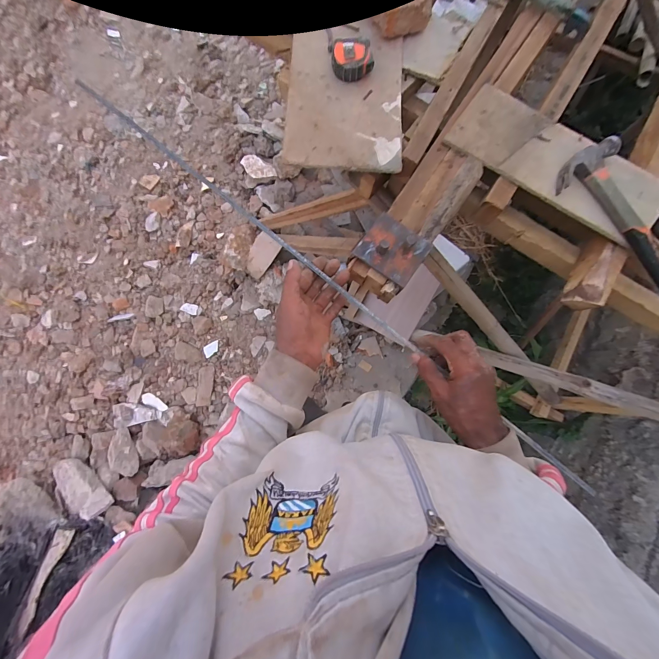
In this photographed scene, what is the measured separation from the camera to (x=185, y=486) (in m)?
0.317

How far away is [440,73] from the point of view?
557 millimetres

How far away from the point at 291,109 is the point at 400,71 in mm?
216

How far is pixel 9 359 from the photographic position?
4.715ft

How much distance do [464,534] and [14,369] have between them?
198.3 centimetres

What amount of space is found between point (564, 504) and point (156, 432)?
1473mm

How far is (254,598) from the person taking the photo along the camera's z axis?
0.144 m

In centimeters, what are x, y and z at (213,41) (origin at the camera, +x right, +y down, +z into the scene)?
(-69.6, -172.8, 182.5)

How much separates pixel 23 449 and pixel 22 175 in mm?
1440

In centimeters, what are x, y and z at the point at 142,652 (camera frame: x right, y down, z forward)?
(-6.6, 11.4, 10.8)

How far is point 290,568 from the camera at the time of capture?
156 mm

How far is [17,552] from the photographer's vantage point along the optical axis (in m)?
1.201

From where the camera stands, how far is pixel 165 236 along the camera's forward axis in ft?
5.089

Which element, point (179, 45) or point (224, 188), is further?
point (179, 45)

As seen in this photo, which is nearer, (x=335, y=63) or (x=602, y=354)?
(x=335, y=63)

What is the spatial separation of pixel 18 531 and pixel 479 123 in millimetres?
2012

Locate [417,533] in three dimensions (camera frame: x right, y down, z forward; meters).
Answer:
(0.049, 0.115, 0.171)

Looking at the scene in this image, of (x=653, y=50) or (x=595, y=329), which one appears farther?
(x=653, y=50)

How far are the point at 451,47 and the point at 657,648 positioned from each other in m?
0.806

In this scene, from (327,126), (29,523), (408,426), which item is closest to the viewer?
(408,426)

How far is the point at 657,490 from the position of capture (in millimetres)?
1014

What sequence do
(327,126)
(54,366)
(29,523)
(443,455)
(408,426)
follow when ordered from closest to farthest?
(443,455)
(408,426)
(327,126)
(29,523)
(54,366)

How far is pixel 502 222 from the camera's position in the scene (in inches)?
22.79
